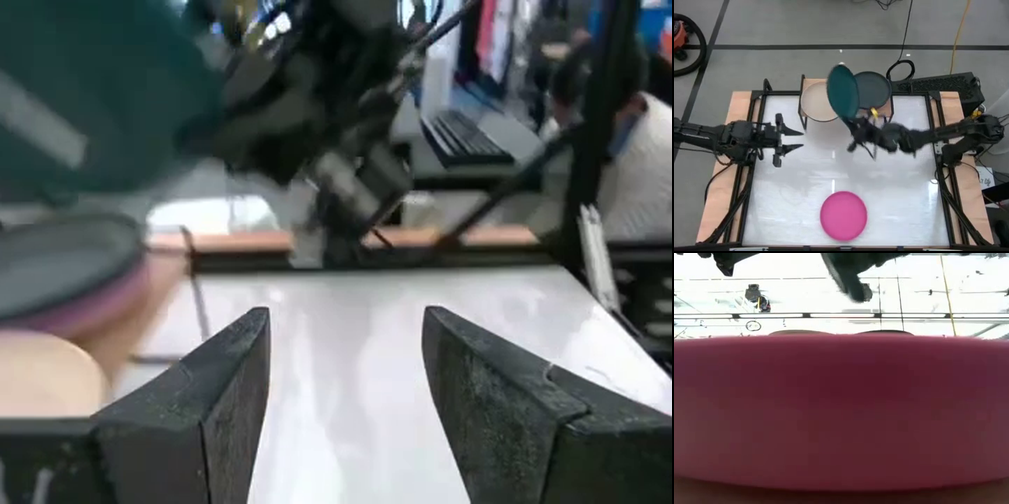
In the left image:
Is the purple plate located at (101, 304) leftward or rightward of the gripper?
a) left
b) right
a)

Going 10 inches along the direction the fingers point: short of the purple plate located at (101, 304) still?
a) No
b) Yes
a)

